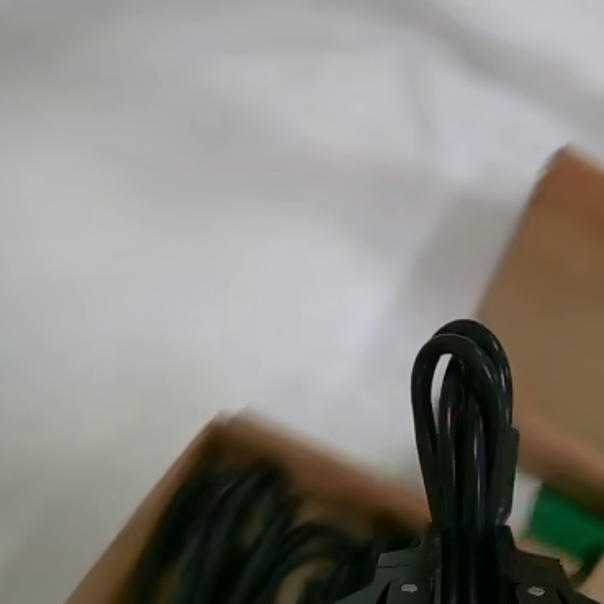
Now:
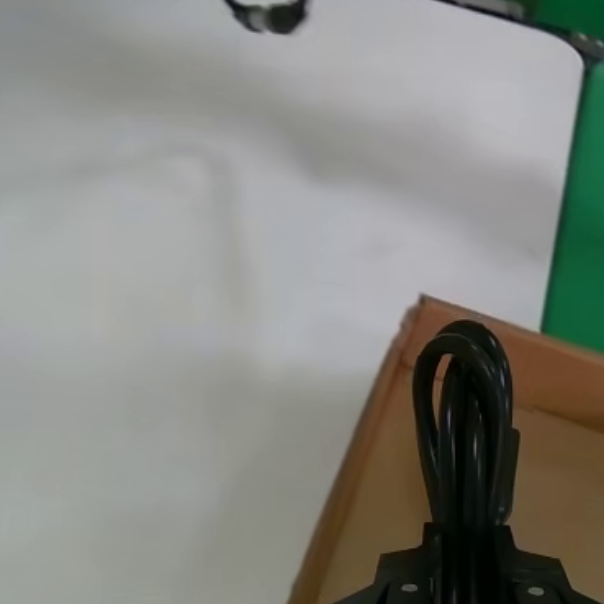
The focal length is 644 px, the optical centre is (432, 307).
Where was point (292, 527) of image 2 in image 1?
[468, 263]
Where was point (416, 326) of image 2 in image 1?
[555, 163]
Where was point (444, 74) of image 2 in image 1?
[563, 19]
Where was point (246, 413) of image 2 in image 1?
[439, 199]
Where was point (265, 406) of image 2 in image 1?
[450, 199]
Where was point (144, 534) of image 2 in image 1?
[387, 246]
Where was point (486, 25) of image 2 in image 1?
out of view
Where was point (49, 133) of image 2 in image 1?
[300, 6]
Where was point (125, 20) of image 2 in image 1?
out of view
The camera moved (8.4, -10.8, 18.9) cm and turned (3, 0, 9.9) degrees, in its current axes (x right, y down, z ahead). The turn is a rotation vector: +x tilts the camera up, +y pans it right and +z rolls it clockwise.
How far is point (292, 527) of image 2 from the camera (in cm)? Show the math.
Match in image 1: (468, 263)
Lens distortion: small
Without the rotation = (468, 263) rotated by (-3, 0, -9.9) degrees = (463, 291)
Parallax in y = 291 - 527 = -236 px
Pixels from centre = 291 - 307 = -16 px
Depth = (focal length * move down - pixels from centre * move ahead) / parallax = (644 * (-10.8) - (-16) * 18.9) / (-236) = (-6955.2 - (-302.4)) / (-236) = -6652.8 / (-236) = 28.2 cm
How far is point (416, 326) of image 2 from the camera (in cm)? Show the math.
Match in image 1: (555, 163)
Lens distortion: small
Without the rotation = (555, 163) rotated by (-3, 0, -9.9) degrees = (530, 179)
Parallax in y = 179 - 326 = -147 px
Pixels from centre = 179 - 307 = -128 px
Depth = (focal length * move down - pixels from centre * move ahead) / parallax = (644 * (-10.8) - (-128) * 18.9) / (-147) = (-6955.2 - (-2419.2)) / (-147) = -4536 / (-147) = 30.9 cm
